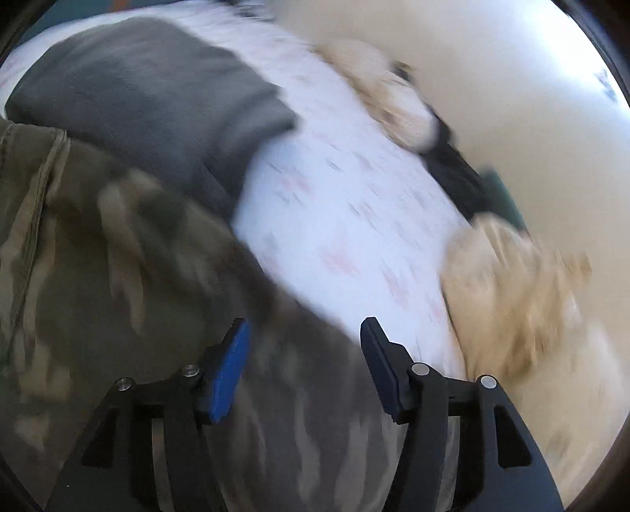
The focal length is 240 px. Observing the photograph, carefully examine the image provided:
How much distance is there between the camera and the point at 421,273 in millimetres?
340

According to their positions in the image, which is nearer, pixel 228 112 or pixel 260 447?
pixel 260 447

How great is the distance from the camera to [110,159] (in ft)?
0.33

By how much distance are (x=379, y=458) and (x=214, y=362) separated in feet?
0.64

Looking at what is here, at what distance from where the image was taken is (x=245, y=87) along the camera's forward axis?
0.545ft

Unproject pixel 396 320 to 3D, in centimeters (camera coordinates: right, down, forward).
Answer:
(10.1, 6.5, 25.6)

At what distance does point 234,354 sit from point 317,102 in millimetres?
483

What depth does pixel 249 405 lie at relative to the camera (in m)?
0.13

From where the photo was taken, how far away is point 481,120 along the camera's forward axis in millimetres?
873

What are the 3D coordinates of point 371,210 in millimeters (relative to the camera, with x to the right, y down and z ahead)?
(90, -73, 323)

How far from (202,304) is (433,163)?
81.5 cm

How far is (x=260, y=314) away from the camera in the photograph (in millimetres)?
165

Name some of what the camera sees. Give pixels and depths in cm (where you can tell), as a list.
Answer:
- pants (118, 276)
- folded dark grey garment (138, 99): 10.9 cm
- sheet (354, 217): 28.8 cm

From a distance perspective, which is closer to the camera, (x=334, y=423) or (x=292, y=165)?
(x=334, y=423)

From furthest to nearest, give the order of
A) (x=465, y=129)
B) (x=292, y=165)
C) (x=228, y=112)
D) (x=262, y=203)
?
(x=465, y=129) → (x=292, y=165) → (x=262, y=203) → (x=228, y=112)

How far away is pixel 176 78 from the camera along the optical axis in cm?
13.0

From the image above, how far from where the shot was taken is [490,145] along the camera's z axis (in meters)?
0.92

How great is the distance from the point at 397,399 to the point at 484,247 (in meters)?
0.47
